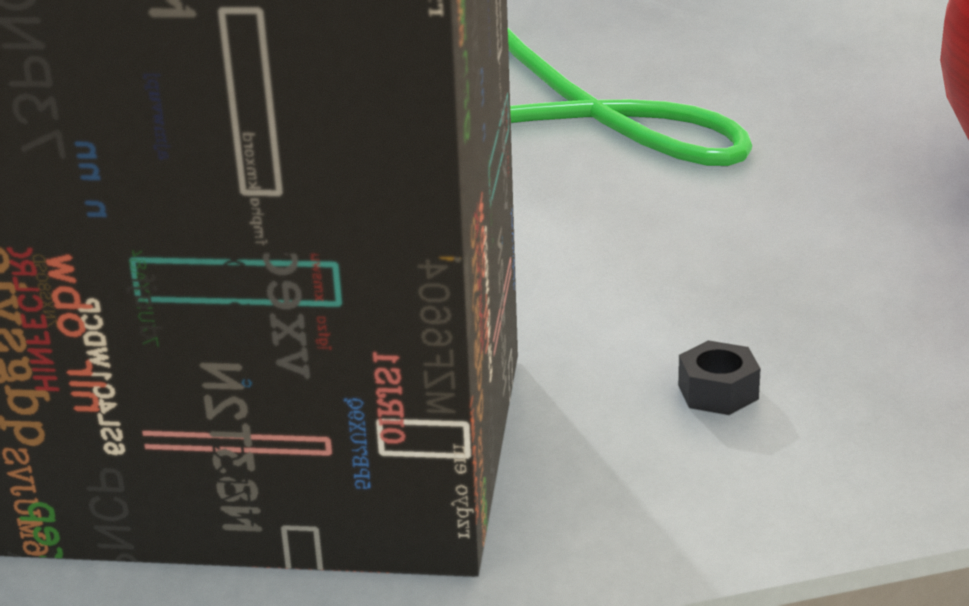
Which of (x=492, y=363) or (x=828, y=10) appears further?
(x=828, y=10)

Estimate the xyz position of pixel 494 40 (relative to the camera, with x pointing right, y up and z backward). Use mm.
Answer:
(2, 41, -259)

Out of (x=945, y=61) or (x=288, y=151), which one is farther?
(x=945, y=61)

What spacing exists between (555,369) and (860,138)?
0.122 meters

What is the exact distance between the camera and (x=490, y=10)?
253 millimetres

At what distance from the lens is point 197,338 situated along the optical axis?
239 millimetres

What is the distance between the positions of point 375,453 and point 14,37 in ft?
0.255

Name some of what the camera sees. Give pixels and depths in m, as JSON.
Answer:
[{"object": "nut", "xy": [718, 377], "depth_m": 0.290}]

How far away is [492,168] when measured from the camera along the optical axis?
0.260 m

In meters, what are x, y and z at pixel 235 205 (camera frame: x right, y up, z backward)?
(-0.034, 0.013, -0.227)

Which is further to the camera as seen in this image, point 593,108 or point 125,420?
point 593,108

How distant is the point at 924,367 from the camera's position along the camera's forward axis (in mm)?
303

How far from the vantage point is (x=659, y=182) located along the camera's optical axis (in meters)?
0.373

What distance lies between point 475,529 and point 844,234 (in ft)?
0.437

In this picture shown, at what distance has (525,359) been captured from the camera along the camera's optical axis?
311 mm

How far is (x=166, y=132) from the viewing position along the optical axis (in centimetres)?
22.3

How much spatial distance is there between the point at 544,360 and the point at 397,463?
6.9 cm

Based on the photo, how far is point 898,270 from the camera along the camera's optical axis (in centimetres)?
33.4
